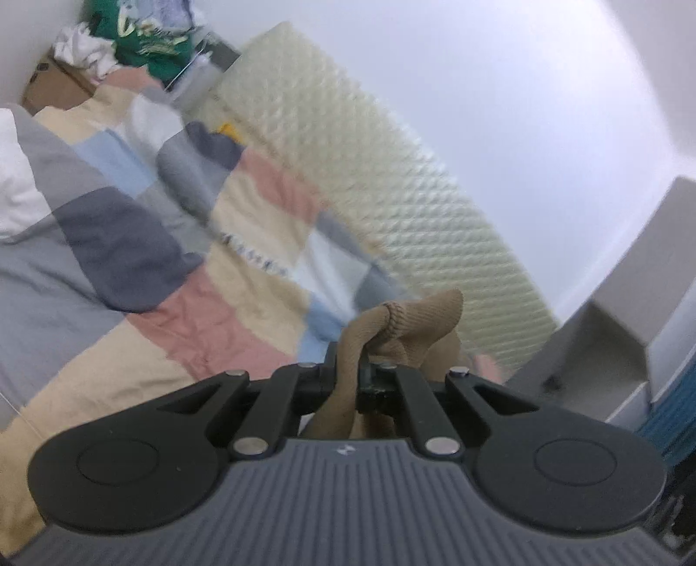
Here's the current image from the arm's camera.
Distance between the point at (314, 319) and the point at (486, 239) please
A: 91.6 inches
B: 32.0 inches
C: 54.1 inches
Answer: B
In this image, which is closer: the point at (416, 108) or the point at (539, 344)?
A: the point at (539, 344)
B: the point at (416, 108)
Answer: B
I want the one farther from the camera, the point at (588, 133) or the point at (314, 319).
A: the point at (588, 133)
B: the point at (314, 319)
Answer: A
